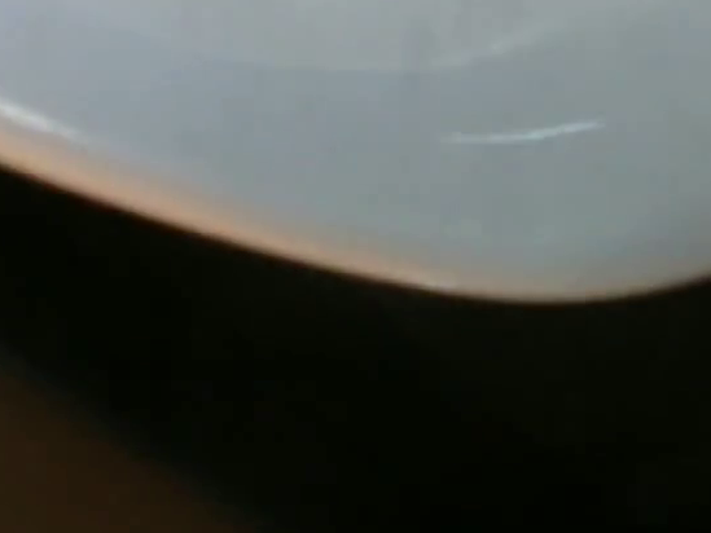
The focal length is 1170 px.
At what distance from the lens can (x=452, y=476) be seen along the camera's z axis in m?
0.108

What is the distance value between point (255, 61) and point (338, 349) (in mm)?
30

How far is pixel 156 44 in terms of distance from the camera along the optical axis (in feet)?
0.281

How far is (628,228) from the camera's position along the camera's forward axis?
0.281ft

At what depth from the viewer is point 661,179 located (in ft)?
0.281

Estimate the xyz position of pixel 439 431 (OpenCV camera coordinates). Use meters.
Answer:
(0.008, 0.016, 0.110)

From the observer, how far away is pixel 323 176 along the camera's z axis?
8.7 centimetres

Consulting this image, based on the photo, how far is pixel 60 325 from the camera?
8.9 centimetres

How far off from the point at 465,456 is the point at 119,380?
0.117ft

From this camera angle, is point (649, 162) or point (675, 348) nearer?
point (649, 162)

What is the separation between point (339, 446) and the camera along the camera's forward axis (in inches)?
3.98

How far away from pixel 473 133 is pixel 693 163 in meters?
0.017

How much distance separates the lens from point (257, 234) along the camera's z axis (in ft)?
0.285

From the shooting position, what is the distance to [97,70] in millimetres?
85

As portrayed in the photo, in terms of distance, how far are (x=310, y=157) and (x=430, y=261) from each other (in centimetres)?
1.1

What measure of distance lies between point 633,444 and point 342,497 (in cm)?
3.5

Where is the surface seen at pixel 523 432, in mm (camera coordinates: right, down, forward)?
(17, 17, 115)

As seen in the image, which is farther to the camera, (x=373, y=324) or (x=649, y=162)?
(x=373, y=324)

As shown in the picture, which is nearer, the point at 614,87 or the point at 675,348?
the point at 614,87

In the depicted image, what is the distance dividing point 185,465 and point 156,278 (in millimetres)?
16

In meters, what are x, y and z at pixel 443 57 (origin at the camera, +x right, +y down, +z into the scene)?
(0.007, -0.016, 0.088)
